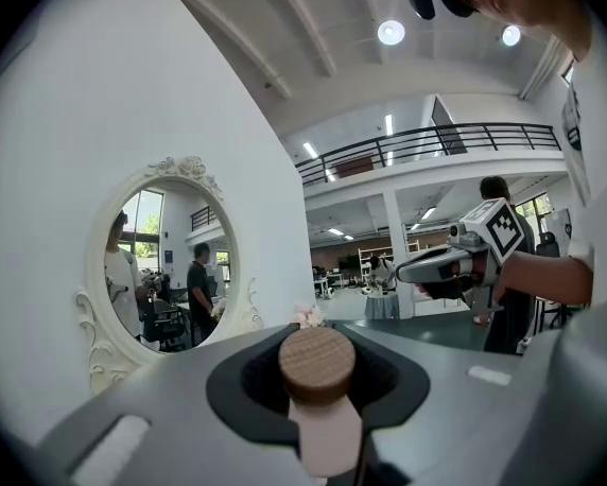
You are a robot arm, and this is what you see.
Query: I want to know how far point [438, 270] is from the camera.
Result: 17.4 centimeters
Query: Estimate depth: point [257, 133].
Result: 86.2 centimeters
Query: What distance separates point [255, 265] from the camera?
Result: 70.6 centimeters
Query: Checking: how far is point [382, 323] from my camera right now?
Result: 244.2 centimeters
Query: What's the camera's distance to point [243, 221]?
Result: 67.9 centimeters
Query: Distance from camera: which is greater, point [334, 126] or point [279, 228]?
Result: point [334, 126]
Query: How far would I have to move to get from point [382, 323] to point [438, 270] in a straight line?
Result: 291.6 centimeters
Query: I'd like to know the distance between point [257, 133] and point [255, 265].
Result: 79.0 centimeters
